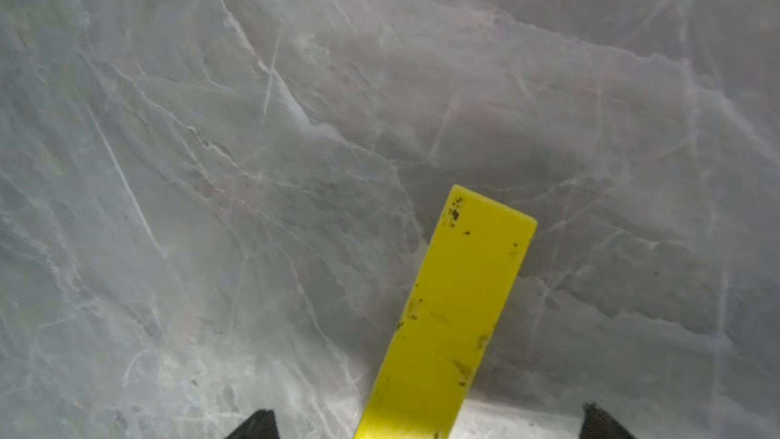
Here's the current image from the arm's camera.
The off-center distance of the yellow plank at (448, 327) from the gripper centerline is 1.0 centimeters right.
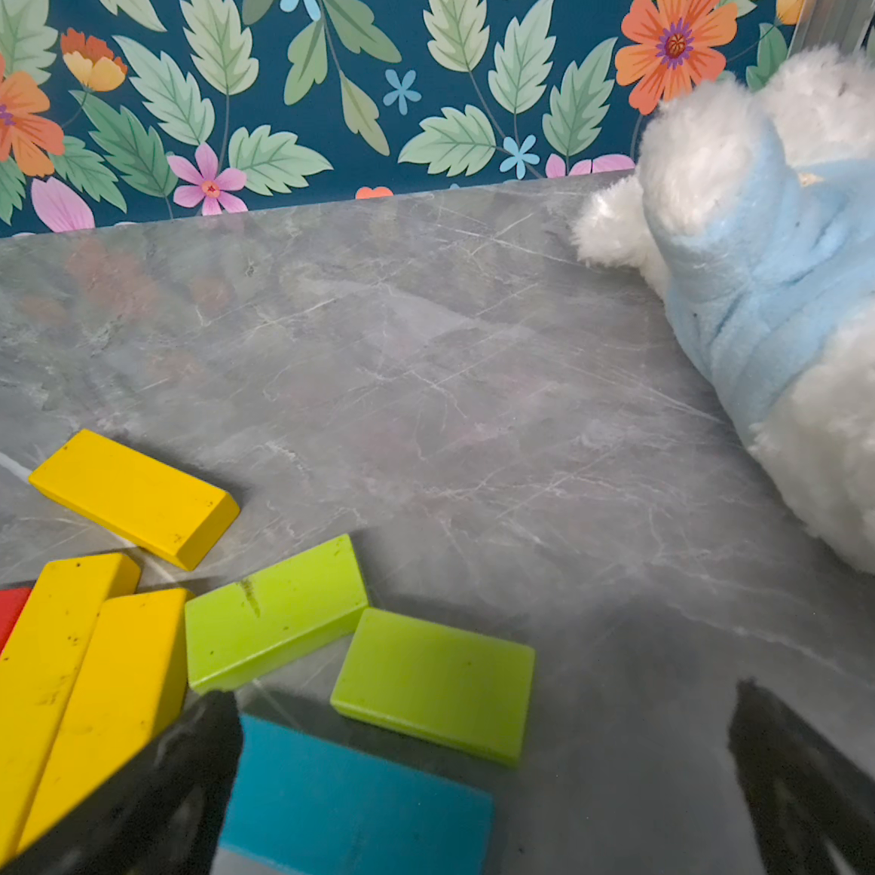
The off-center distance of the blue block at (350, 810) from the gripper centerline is 3.2 centimeters left.
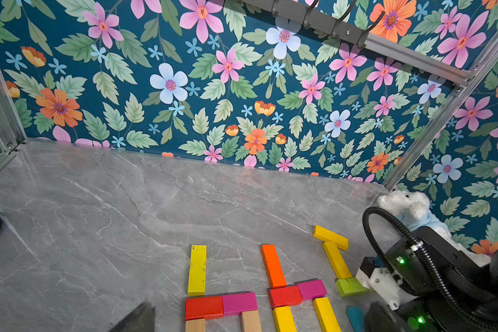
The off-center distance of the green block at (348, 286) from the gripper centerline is 17.9 centimeters right.
